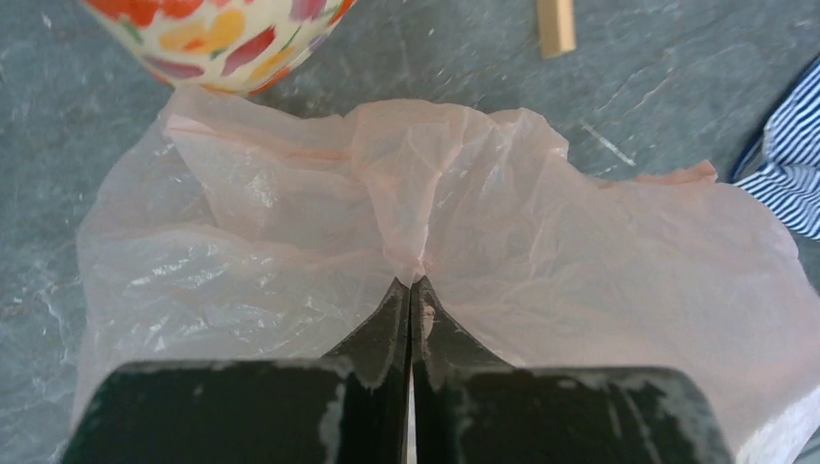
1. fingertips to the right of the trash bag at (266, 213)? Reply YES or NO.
YES
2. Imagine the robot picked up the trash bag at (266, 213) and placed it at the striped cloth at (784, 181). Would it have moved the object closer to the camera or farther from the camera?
Farther
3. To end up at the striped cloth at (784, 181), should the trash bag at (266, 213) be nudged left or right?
Right
